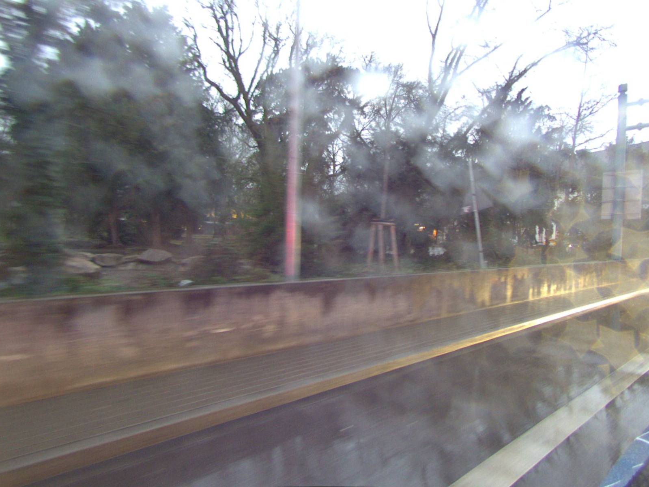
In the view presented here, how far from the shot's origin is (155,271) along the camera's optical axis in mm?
7195

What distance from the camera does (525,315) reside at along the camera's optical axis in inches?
360

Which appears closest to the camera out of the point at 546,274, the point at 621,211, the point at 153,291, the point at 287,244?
the point at 153,291

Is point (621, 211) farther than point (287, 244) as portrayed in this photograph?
Yes

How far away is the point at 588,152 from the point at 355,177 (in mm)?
16465

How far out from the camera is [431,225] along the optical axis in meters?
11.6

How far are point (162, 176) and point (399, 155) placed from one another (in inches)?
450

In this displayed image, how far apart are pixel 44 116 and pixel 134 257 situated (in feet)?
40.5

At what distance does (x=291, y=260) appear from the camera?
9.45 m

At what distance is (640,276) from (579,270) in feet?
23.1

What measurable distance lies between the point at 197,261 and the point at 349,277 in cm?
363

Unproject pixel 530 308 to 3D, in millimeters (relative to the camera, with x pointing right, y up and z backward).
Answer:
(4271, -1292, -8327)

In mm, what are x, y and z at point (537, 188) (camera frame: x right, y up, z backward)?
(11970, 2959, -22565)

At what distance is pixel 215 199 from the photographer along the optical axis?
29.6 m

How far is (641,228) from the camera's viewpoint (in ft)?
75.1

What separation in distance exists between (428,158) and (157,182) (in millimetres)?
11835

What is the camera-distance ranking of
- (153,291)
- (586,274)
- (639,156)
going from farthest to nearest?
(639,156)
(586,274)
(153,291)

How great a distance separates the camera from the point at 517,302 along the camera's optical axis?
29.2ft

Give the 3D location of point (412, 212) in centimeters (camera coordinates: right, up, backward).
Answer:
(277, 95, -1259)

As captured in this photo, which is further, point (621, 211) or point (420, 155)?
point (621, 211)

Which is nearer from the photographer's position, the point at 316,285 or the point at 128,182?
the point at 316,285

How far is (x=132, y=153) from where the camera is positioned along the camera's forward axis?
18050 mm

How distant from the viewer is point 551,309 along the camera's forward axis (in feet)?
26.7
